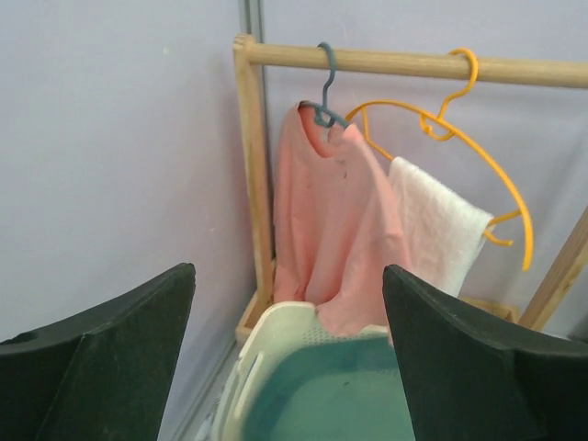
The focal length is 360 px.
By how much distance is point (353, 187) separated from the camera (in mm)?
449

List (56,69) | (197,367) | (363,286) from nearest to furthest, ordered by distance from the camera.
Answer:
(56,69) < (363,286) < (197,367)

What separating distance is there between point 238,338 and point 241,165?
356 mm

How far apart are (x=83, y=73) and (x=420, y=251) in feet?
1.52

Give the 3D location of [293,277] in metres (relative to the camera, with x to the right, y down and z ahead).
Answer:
(-0.006, 0.117, 0.823)

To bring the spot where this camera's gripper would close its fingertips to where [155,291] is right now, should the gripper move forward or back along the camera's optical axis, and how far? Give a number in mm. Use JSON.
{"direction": "back", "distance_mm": 40}

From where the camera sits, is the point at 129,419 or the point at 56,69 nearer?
the point at 129,419

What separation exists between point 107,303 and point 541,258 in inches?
31.16

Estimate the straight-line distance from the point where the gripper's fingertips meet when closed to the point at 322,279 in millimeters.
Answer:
457

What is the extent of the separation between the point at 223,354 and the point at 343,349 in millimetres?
285

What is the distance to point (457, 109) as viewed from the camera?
584mm

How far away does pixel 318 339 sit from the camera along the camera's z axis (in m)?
0.65

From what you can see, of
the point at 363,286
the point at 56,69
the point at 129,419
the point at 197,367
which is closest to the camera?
the point at 129,419

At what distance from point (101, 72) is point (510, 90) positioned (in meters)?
0.56

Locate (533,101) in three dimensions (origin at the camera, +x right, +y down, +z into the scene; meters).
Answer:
(0.362, -0.190, 0.539)

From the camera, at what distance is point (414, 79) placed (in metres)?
0.57

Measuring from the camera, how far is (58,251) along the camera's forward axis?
0.36 meters

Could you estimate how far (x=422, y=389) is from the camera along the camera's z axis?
0.10 meters

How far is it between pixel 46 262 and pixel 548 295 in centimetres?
69.7

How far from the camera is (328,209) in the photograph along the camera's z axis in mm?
540

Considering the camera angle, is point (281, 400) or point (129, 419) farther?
point (281, 400)

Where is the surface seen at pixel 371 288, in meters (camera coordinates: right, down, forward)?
(0.104, 0.086, 0.491)

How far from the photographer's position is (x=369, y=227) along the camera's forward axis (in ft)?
1.41

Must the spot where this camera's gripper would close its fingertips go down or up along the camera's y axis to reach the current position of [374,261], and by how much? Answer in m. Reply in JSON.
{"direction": "down", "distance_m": 0.026}

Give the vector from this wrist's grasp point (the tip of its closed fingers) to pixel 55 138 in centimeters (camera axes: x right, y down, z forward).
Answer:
(-22.2, -10.1, 18.2)

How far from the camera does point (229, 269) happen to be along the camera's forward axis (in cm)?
72.1

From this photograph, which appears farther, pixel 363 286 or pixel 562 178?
pixel 562 178
